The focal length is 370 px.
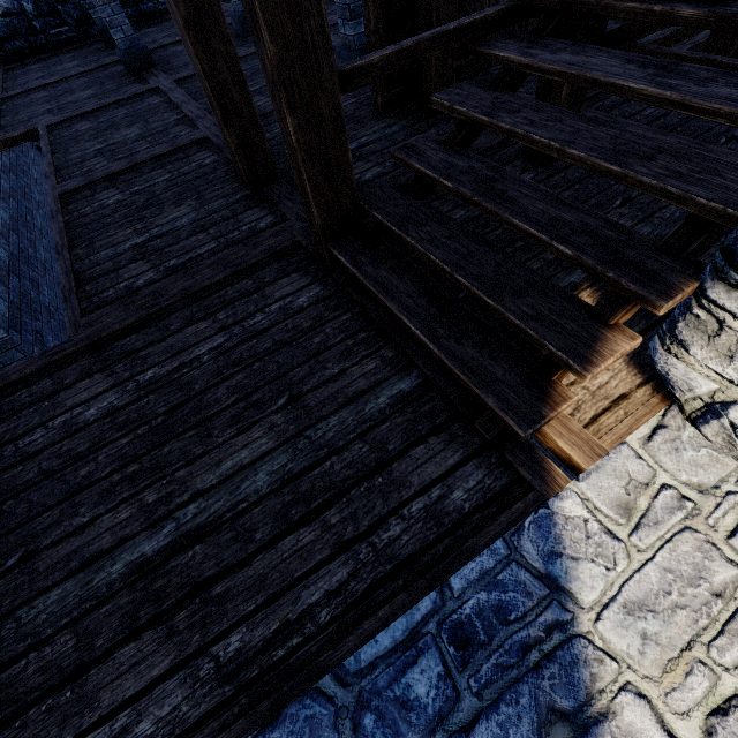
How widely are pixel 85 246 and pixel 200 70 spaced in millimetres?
2054

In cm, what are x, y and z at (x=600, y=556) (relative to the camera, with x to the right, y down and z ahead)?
(100, 81, 159)

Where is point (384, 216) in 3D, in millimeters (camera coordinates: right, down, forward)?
(104, -1017, 2457)

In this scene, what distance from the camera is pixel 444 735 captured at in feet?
4.40

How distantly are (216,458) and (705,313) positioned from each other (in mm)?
2487

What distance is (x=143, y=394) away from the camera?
2.54 meters

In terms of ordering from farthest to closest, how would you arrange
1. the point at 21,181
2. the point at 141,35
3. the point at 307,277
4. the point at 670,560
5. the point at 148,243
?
the point at 141,35 > the point at 21,181 > the point at 148,243 > the point at 307,277 > the point at 670,560

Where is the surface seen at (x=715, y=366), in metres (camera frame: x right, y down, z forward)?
(1.48, -0.01, 1.57)

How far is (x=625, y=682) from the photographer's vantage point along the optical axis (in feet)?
4.45

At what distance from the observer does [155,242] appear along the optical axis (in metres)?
3.63

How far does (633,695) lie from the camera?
1.33m

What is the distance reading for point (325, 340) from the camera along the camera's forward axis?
2578 mm

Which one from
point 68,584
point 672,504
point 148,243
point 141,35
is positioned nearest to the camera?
point 672,504

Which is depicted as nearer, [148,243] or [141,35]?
[148,243]

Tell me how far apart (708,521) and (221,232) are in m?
4.03

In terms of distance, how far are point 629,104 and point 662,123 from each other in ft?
1.75

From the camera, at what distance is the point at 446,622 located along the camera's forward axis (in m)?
1.53

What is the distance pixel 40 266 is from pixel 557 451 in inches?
354

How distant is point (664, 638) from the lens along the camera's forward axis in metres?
1.41

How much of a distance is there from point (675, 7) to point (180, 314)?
3446 millimetres

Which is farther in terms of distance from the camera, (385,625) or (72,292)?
(72,292)

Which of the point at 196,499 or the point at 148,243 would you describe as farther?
the point at 148,243

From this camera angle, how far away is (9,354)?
4.98 m
